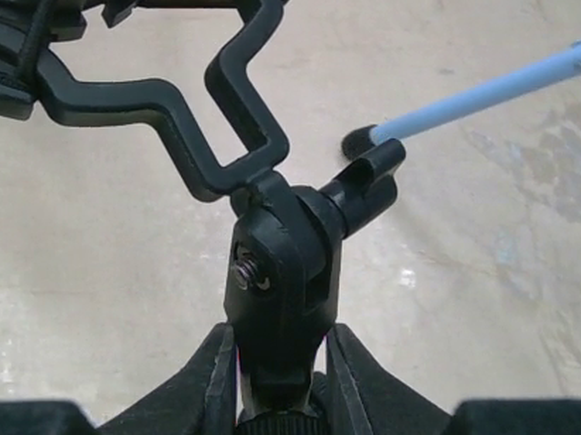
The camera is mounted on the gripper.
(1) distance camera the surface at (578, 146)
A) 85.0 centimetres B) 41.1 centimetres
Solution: B
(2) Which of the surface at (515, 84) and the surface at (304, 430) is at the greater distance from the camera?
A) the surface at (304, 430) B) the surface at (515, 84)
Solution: B
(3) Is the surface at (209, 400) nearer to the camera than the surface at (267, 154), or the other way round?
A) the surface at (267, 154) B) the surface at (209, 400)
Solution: B
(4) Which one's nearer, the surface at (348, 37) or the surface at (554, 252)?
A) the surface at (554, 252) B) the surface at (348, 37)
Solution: A
